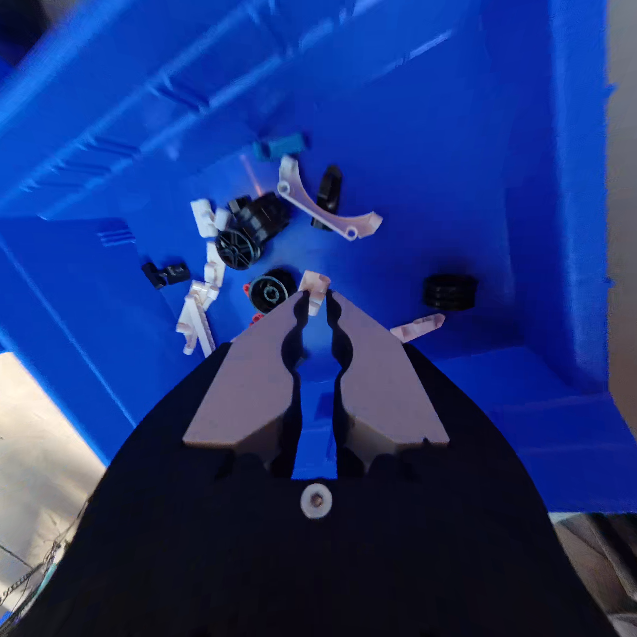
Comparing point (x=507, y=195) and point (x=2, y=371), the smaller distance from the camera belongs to point (x=507, y=195).
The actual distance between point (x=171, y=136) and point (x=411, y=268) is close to 6.1 inches.
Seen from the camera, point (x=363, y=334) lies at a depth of 3.9 inches.
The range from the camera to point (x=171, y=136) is 5.3 inches.
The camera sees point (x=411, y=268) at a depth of 7.1 inches.
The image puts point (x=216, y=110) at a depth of 5.0 inches.
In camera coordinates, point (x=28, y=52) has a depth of 7.1 inches.
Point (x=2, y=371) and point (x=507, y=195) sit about 95.9 inches from each other.
